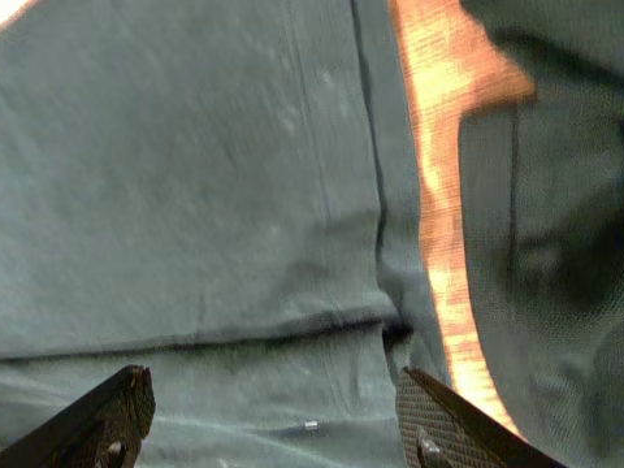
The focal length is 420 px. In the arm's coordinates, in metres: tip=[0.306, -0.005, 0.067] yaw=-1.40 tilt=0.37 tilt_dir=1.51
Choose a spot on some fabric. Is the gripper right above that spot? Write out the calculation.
Fabric: at (577, 163)
Going straight down, the gripper lands at: (346, 259)
Offset right in the picture ~ 0.065 m
Offset up in the picture ~ 0.045 m
Picture right, in the arm's axes = (cos(yaw), sin(yaw)) = (cos(-1.40), sin(-1.40)) = (0.170, -0.985)
Picture up, in the arm's axes = (-sin(yaw), cos(yaw)) = (0.985, 0.170)
Move = offset right * picture right + offset up * picture up = 0.065 * (0.170, -0.985) + 0.045 * (0.985, 0.170) = (0.055, -0.056) m
New position = tip + move = (0.306, -0.005) + (0.055, -0.056) = (0.361, -0.061) m
Distance to move = sqrt(0.055**2 + (-0.056)**2) = 0.078 m
Lined up (within 0.02 m)? 0.078 >= 0.02, so no
